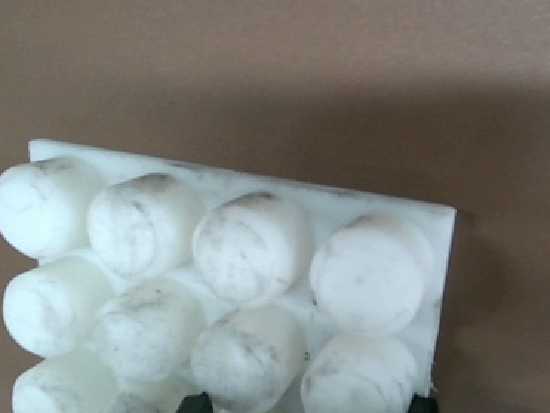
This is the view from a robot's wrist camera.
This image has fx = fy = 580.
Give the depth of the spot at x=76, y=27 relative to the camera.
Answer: 172 millimeters
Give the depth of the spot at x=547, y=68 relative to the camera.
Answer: 120 millimeters
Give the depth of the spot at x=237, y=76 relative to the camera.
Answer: 154 millimeters
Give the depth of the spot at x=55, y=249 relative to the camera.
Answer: 174 millimeters
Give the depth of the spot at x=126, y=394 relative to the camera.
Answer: 172 millimeters
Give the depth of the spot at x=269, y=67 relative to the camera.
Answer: 149 millimeters
